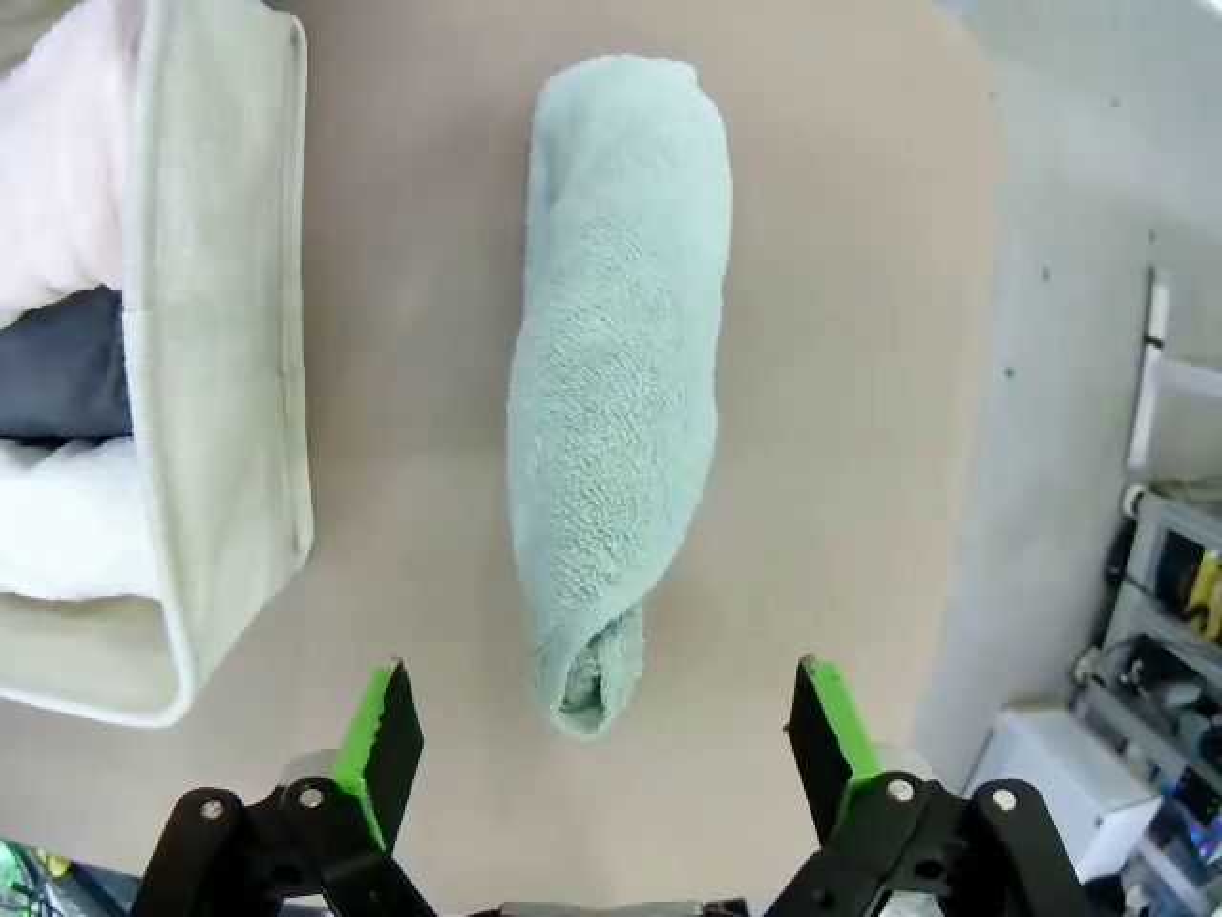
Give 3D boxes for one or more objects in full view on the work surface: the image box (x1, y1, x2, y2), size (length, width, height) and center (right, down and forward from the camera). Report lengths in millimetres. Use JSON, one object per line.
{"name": "rolled light green towel", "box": [508, 57, 731, 737], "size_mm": [192, 78, 198], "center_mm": [9, -56, 220]}

